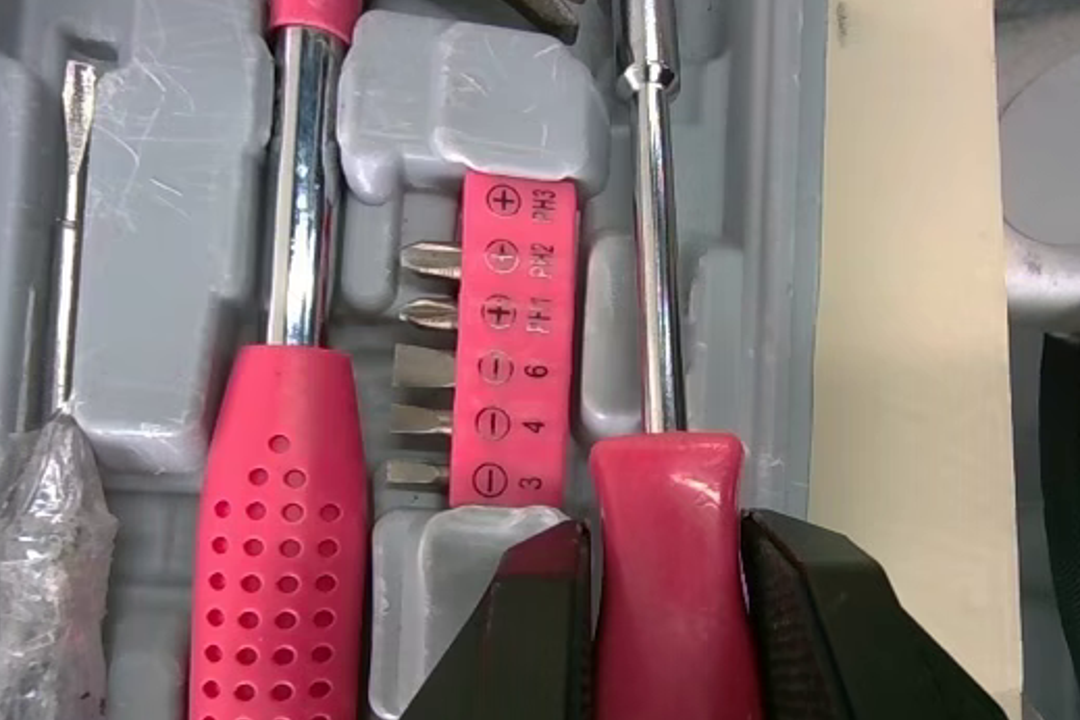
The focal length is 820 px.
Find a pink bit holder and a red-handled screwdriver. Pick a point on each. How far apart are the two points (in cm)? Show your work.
Pink bit holder: pixel (500, 329), depth ≈ 12.0 cm
Red-handled screwdriver: pixel (662, 662), depth ≈ 8.5 cm
Difference across the image ≈ 4.6 cm
Depth difference = 12.0 − 8.5 = 3.5 cm
Straight-line distance = √(difference across the image² + depth difference²) = √(4.6² + 3.5²) = 5.8 cm
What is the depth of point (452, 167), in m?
0.120
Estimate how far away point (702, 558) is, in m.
0.089
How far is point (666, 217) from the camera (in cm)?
11.5
